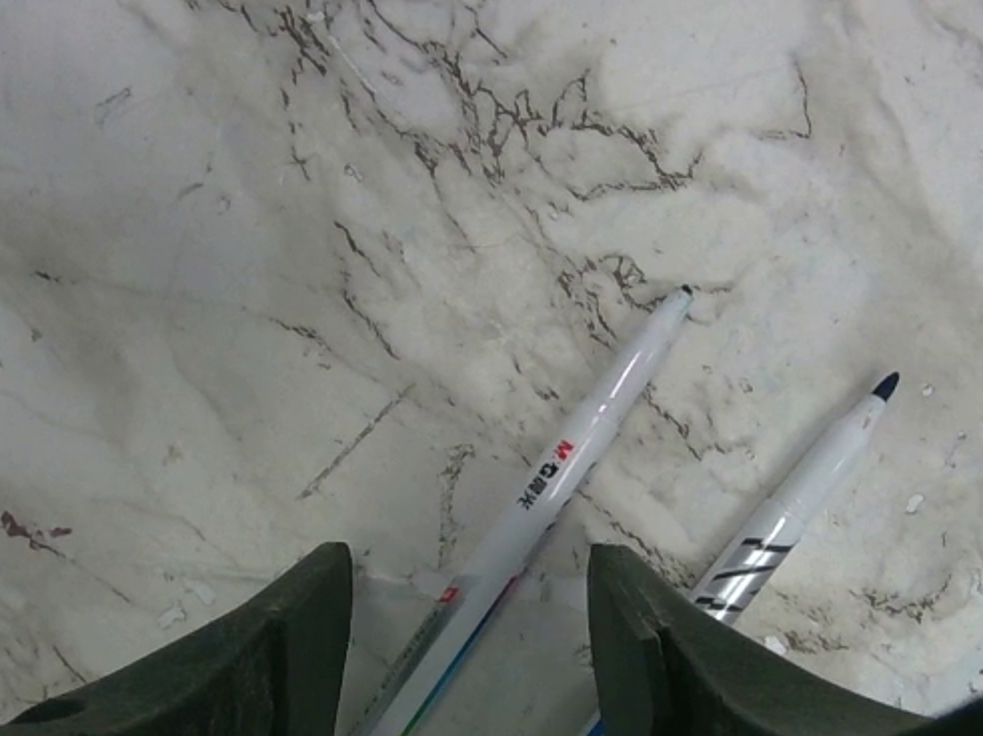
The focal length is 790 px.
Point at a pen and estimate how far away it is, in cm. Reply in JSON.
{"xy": [451, 629], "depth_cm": 15.7}
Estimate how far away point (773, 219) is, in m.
0.16
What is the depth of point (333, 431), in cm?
15.9
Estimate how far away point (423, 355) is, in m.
0.16
